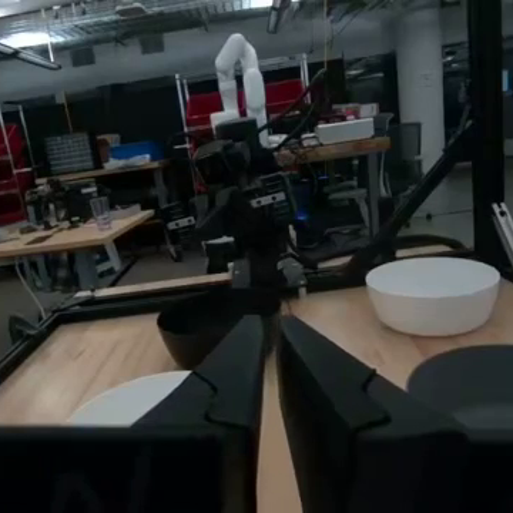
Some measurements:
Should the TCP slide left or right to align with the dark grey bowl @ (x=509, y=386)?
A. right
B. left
A
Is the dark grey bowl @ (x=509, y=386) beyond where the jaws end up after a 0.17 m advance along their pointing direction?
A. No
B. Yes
B
